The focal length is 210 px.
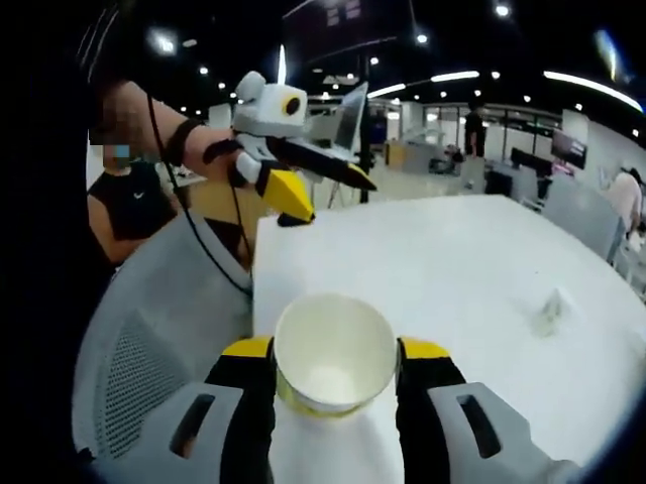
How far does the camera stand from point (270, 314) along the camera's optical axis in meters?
0.292

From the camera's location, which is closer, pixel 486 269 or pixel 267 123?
pixel 267 123

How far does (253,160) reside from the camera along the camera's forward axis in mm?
165

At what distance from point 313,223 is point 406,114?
5.998 metres

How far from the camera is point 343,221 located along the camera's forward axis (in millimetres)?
572

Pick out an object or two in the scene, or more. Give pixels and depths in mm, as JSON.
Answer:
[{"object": "table", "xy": [454, 262], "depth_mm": 387}, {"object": "paper cup", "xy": [334, 350], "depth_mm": 96}]

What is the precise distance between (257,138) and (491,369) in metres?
0.393

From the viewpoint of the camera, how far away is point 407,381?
66 millimetres

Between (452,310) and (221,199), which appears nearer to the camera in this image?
(452,310)

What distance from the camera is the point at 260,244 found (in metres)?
0.474

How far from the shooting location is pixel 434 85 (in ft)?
12.903

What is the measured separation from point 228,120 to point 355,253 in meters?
6.793

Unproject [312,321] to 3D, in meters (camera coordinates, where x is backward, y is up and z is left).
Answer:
(-0.111, -0.041, 0.011)

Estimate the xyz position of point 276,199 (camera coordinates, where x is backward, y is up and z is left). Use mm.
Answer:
(-159, 36, 44)

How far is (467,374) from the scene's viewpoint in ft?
0.603

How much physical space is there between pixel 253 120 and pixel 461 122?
20.589 ft

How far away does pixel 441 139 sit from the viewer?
4613mm

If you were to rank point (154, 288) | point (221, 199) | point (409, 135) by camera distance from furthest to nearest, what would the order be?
point (409, 135), point (221, 199), point (154, 288)
